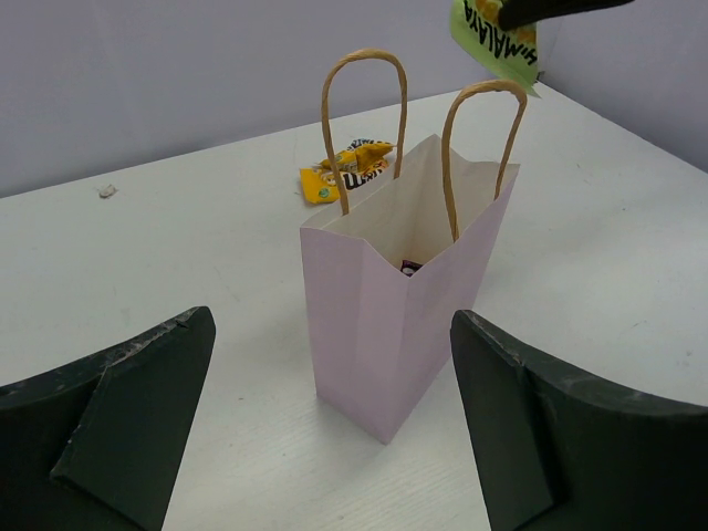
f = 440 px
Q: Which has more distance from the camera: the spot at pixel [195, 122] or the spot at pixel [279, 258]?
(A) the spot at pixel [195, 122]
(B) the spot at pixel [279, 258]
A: (A)
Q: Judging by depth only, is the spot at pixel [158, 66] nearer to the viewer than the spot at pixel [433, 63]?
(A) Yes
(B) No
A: (A)
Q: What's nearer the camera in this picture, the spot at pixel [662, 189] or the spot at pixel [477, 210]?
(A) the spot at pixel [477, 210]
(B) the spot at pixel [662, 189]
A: (A)
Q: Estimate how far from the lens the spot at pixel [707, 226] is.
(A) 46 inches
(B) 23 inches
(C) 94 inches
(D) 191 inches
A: (B)
